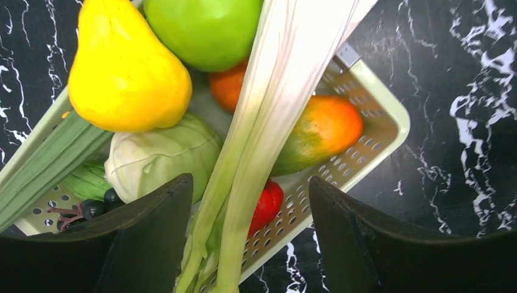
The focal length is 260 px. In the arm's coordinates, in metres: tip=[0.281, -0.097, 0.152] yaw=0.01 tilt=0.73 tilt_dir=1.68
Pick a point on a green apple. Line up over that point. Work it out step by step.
Green apple: pixel (205, 28)
Going straight down, the gripper lands at: (252, 173)
Error right in the picture ≈ -0.028 m
Error up in the picture ≈ 0.087 m
Picture right, in the arm's axes = (cos(yaw), sin(yaw)) = (cos(0.01), sin(0.01)) = (1.000, 0.010)
Picture up, in the arm's axes = (-sin(yaw), cos(yaw)) = (-0.010, 1.000)
Move = error right * picture right + error up * picture up = -0.028 * (1.000, 0.010) + 0.087 * (-0.010, 1.000) = (-0.029, 0.087) m
New position = tip + move = (0.281, -0.097) + (-0.029, 0.087) = (0.252, -0.010) m
Distance to move = sqrt((-0.029)^2 + 0.087^2) = 0.092 m
Already lined up (within 0.02 m)? 0.092 >= 0.02, so no
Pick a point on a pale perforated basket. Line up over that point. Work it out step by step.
Pale perforated basket: pixel (349, 80)
Going straight down, the gripper lands at: (252, 173)
Error right in the picture ≈ 0.069 m
Error up in the picture ≈ 0.061 m
Picture right, in the arm's axes = (cos(yaw), sin(yaw)) = (cos(0.01), sin(0.01)) = (1.000, 0.010)
Picture up, in the arm's axes = (-sin(yaw), cos(yaw)) = (-0.010, 1.000)
Move = error right * picture right + error up * picture up = 0.069 * (1.000, 0.010) + 0.061 * (-0.010, 1.000) = (0.068, 0.062) m
New position = tip + move = (0.281, -0.097) + (0.068, 0.062) = (0.349, -0.035) m
Distance to move = sqrt(0.068^2 + 0.062^2) = 0.092 m
Already lined up (within 0.02 m)? 0.092 >= 0.02, so no
